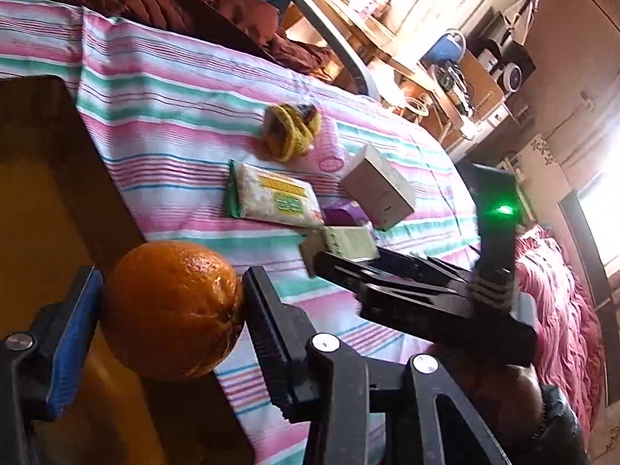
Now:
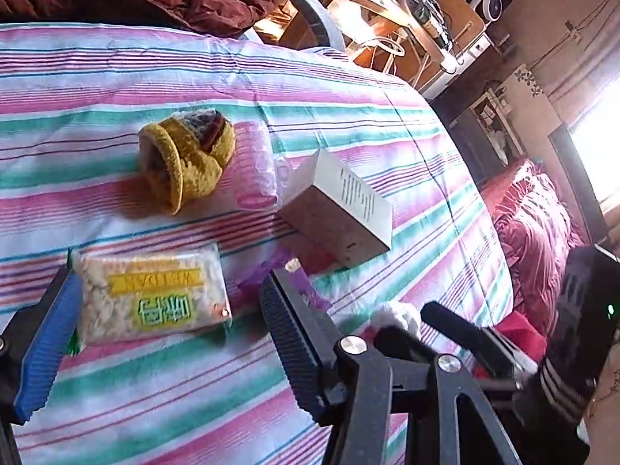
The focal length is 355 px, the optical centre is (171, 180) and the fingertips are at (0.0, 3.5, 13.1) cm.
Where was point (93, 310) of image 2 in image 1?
[250, 193]
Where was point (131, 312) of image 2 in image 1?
[272, 198]
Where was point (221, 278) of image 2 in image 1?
[315, 199]
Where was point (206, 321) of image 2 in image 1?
[309, 221]
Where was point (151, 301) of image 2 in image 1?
[281, 195]
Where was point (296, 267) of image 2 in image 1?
[357, 205]
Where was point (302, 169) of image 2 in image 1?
[356, 155]
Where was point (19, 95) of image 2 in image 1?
[182, 73]
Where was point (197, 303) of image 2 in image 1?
[304, 207]
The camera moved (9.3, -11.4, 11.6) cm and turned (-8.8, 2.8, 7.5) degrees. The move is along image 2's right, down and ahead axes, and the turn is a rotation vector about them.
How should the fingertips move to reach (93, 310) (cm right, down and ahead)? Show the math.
Same point in image 1: (250, 193)
Lens distortion: small
Without the rotation = (250, 193) rotated by (8.8, -2.8, -7.5) degrees = (230, 129)
Shift in y = 129 - 310 = -181 px
Pixels from centre = 129 - 180 = -51 px
Depth = (focal length * move down - pixels from centre * move ahead) / shift = (355 * (-11.4) - (-51) * 11.6) / (-181) = (-4047 - (-591.6)) / (-181) = -3455.4 / (-181) = 19.1 cm
Right of the camera ~ -4.4 cm
Down from the camera ~ 7.5 cm
Offset = (right, down, depth) - fingertips = (-4.4, 7.5, 19.1) - (0.0, 3.5, 13.1) = (-4.4, 4.0, 6.0) cm
Between the fingers? no
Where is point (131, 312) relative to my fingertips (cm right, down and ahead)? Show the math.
Same point in image 1: (272, 198)
Lens distortion: small
Without the rotation = (272, 198) rotated by (8.8, -2.8, -7.5) degrees = (252, 131)
Shift in y = 131 - 312 = -181 px
Pixels from centre = 131 - 180 = -49 px
Depth = (focal length * move down - pixels from centre * move ahead) / shift = (355 * (-11.4) - (-49) * 11.6) / (-181) = (-4047 - (-568.4)) / (-181) = -3478.6 / (-181) = 19.2 cm
Right of the camera ~ -2.2 cm
Down from the camera ~ 7.6 cm
Offset = (right, down, depth) - fingertips = (-2.2, 7.6, 19.2) - (0.0, 3.5, 13.1) = (-2.2, 4.1, 6.1) cm
Between the fingers? no
